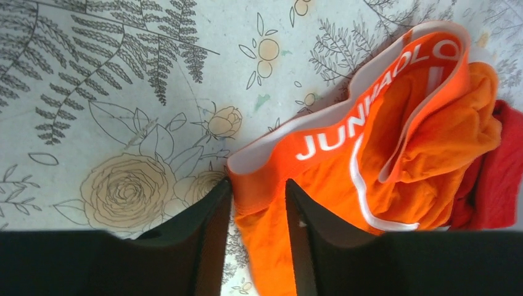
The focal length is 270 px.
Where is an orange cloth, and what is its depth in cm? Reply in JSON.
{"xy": [378, 153], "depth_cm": 21.5}
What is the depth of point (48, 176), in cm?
10.4
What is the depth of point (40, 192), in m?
0.104
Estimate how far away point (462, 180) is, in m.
0.335
